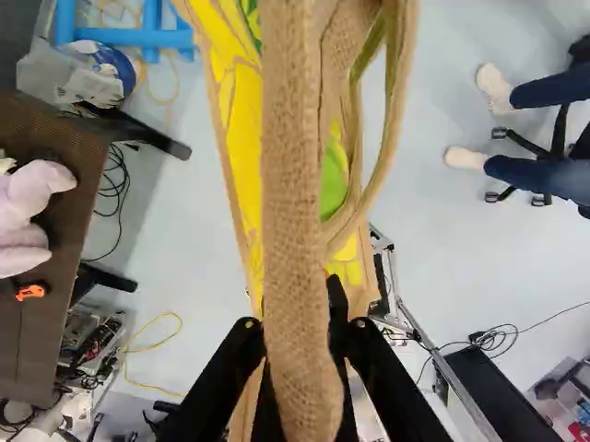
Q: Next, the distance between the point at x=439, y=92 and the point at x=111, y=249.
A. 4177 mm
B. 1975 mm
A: B. 1975 mm
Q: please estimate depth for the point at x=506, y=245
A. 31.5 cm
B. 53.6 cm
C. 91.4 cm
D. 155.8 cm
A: D. 155.8 cm
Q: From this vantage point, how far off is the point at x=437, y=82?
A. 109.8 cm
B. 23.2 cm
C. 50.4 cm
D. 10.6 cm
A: A. 109.8 cm
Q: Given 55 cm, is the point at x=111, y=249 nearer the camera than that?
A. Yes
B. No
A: B. No
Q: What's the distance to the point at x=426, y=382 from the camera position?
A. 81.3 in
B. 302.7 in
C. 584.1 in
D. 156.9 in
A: A. 81.3 in
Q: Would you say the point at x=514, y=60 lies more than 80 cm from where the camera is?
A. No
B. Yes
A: B. Yes
